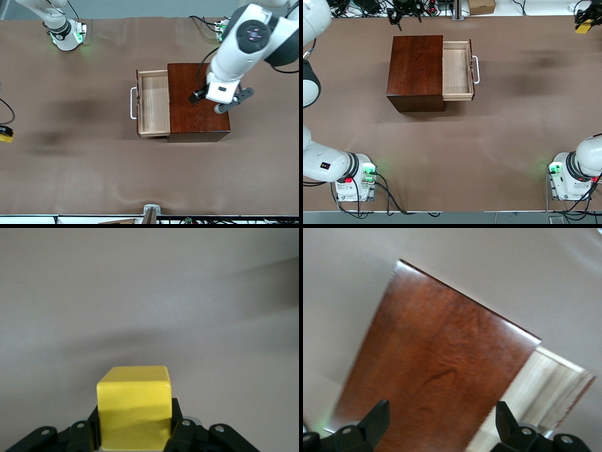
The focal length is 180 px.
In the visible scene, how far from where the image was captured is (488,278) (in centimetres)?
47.3

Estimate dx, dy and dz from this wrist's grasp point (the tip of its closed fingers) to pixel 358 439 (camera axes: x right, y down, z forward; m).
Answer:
(-0.040, -0.010, -0.069)

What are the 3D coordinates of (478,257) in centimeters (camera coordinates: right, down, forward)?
(6.4, -21.6, 46.1)

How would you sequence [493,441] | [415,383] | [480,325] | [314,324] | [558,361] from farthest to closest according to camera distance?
[314,324] → [493,441] → [558,361] → [415,383] → [480,325]

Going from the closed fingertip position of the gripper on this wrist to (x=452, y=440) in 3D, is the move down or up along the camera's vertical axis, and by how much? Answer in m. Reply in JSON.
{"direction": "down", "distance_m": 0.125}

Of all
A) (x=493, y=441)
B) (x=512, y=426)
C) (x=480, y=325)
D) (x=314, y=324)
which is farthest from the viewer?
(x=314, y=324)

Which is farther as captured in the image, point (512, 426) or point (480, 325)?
point (480, 325)

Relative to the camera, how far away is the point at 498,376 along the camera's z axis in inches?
12.24

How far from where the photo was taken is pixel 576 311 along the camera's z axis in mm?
490

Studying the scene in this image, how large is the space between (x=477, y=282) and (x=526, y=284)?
12.8 cm

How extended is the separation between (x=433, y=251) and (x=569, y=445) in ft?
1.571

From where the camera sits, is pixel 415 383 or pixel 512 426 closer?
pixel 512 426

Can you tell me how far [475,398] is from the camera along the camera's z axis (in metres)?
0.321

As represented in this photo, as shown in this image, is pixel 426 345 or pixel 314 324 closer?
pixel 426 345

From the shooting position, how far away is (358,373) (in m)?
0.312

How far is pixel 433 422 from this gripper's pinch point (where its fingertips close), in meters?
0.192

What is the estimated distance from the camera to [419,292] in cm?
27.9

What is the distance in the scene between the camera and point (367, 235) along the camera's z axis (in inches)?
17.91

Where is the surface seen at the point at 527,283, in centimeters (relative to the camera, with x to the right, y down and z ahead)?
(19.4, -15.4, 47.5)

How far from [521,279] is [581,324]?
212mm

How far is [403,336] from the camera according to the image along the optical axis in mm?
295

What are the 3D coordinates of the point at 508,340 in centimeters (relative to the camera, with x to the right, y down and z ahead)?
(8.9, -0.2, 29.5)

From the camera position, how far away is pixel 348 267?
0.474 meters

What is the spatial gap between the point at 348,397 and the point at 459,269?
0.383 metres

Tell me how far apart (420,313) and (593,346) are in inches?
20.07

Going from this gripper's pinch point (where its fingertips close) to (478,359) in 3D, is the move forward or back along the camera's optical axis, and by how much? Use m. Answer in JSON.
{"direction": "forward", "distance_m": 0.139}

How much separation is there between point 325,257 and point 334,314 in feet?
0.483
